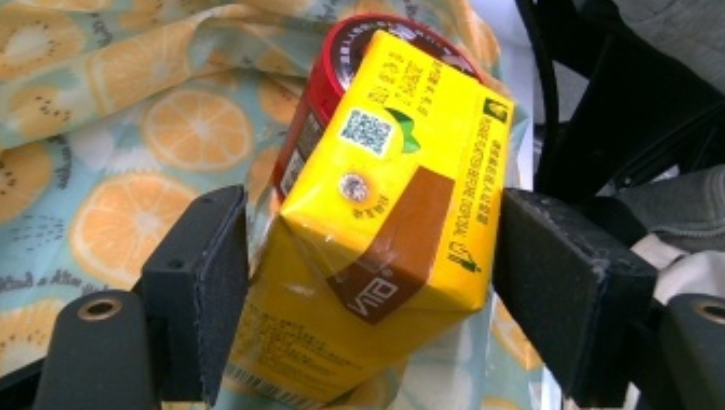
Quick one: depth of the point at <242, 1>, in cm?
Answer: Relative to the camera, the point at <242, 1> sits at a depth of 20.8 cm.
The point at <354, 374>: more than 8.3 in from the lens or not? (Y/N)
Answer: N
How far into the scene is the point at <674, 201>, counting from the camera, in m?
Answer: Relative to the camera, the point at <674, 201> sits at a depth of 0.384 m.
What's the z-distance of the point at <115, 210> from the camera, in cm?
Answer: From the lens, the point at <115, 210> is about 17.6 cm away.
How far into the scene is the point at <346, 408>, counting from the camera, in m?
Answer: From the lens, the point at <346, 408> is about 0.126 m away.
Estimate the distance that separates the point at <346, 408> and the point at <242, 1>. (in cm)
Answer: The point at <242, 1> lies at a distance from the point at <346, 408> of about 17.5 cm.
